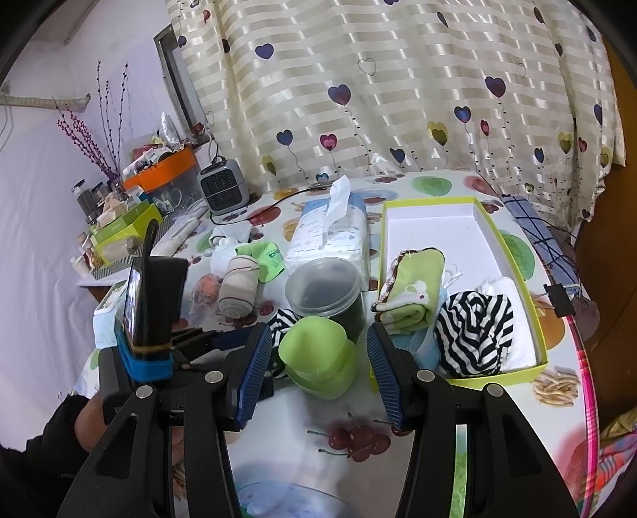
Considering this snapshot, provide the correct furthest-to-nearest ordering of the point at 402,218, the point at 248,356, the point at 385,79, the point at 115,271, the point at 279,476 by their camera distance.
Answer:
1. the point at 115,271
2. the point at 385,79
3. the point at 402,218
4. the point at 279,476
5. the point at 248,356

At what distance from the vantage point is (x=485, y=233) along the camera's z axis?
0.908 ft

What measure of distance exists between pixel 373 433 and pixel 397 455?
0.091 ft

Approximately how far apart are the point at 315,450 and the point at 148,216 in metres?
0.786

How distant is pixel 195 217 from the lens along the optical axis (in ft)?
1.993

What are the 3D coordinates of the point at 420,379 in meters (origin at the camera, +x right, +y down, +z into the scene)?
(0.036, 0.039, 0.073)

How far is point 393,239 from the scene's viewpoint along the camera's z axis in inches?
13.08

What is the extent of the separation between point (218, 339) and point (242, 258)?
121 millimetres

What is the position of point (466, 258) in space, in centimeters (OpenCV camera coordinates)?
(18.6, -1.1, 26.6)

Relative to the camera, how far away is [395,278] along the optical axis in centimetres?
21.9

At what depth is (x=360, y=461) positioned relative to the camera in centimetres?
14.2

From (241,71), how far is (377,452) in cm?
81.5

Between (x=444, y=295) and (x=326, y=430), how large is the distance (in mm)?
155

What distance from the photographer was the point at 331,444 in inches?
6.24

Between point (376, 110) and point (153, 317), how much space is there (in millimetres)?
658

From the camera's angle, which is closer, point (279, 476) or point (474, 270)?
point (279, 476)

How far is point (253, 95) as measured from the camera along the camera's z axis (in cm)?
54.5

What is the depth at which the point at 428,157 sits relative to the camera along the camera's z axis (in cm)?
59.1

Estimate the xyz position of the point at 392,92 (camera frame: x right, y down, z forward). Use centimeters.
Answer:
(19.5, -44.9, 49.2)

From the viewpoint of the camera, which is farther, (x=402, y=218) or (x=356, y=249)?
(x=402, y=218)

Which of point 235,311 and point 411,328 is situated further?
point 235,311

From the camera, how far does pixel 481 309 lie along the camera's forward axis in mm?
166

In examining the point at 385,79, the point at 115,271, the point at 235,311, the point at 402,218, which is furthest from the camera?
the point at 115,271
